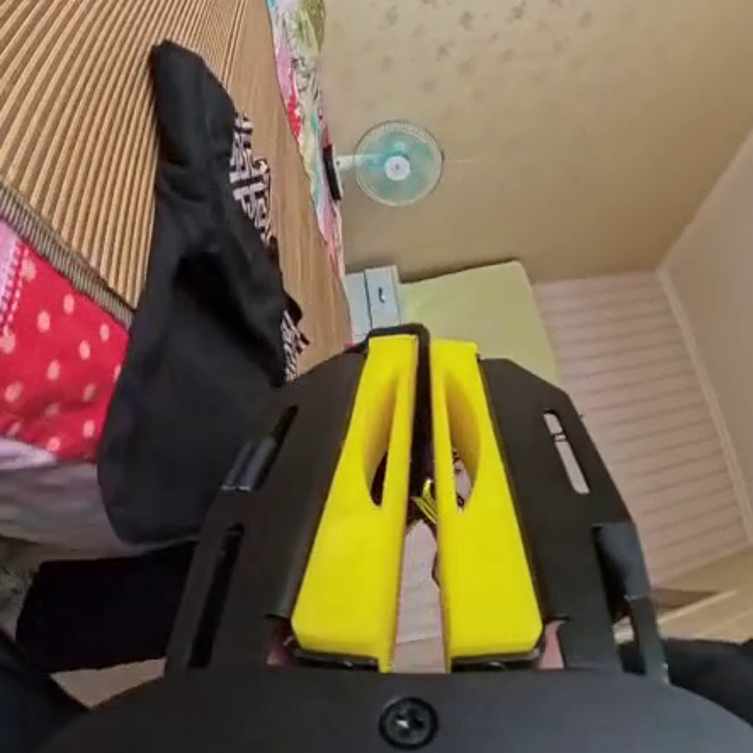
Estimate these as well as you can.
In this image, is the small fan at (398, 165) narrower than 0.5 metres? Yep
Estimate how far from the lens the small fan at (398, 165) is. About 1.89 metres
